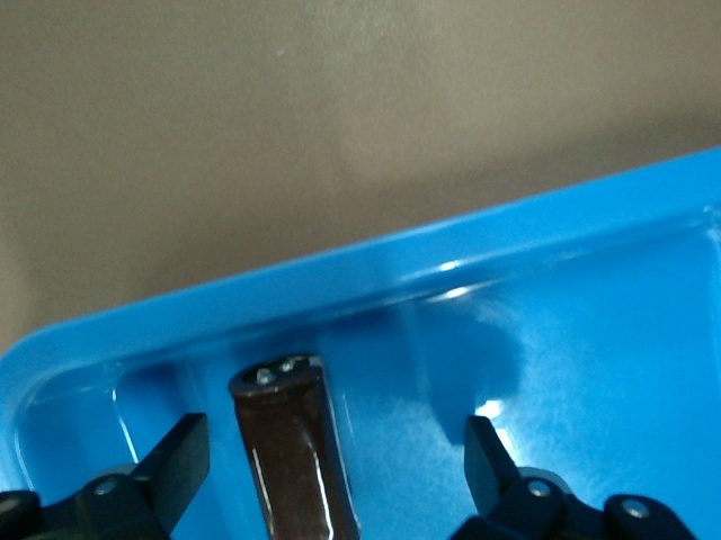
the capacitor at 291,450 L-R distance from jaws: Left: 1.1 centimetres
